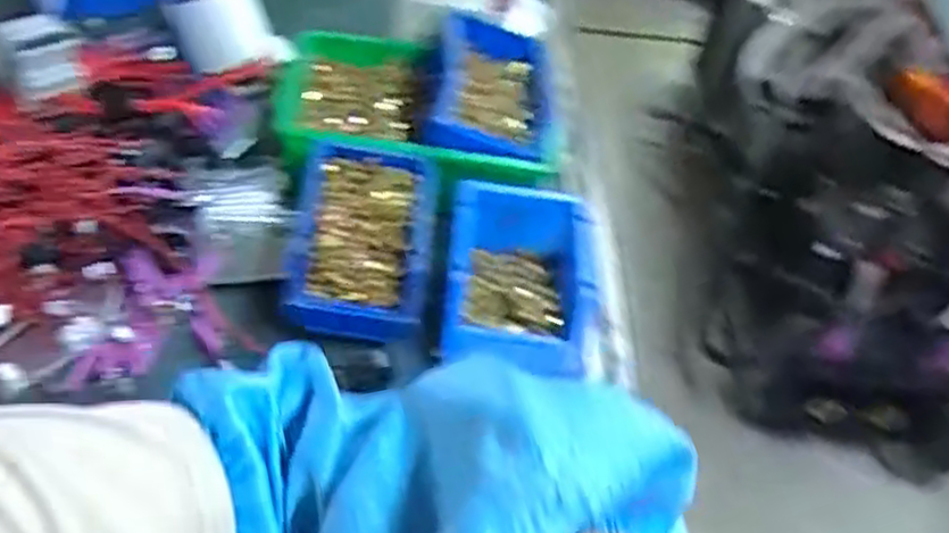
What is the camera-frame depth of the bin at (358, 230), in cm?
68.5
